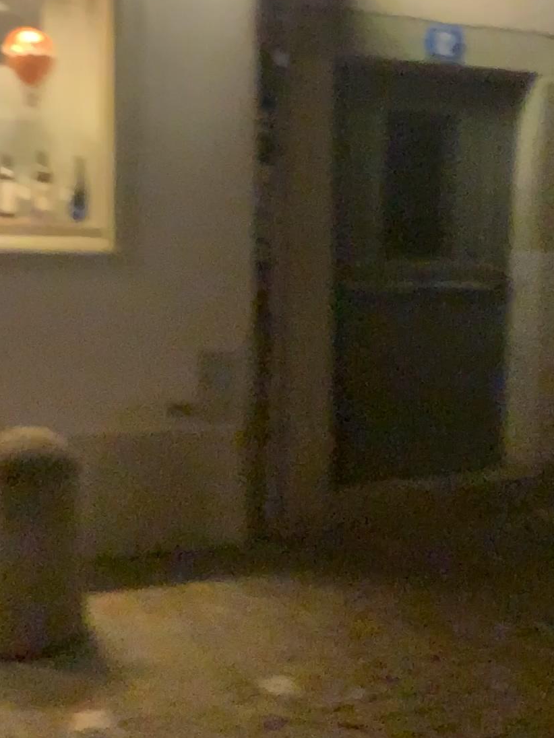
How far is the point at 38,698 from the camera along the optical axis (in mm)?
3283

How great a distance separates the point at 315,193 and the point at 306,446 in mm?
1122

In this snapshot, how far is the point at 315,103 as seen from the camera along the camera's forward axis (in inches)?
184

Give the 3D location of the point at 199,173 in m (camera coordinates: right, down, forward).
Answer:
(-0.32, -0.80, 4.46)

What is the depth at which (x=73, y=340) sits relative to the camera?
437 cm

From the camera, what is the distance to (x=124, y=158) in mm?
4313

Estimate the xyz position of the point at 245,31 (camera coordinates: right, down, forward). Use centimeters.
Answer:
(-13, -141, 446)

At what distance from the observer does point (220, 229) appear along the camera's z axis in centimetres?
453

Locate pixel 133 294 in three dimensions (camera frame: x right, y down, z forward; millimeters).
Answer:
(-578, -300, 4421)

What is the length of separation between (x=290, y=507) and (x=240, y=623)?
112 centimetres

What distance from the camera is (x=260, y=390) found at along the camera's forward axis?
15.5 ft

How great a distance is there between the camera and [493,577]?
4.30m

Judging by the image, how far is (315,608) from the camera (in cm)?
396

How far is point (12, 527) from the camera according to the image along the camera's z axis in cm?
359
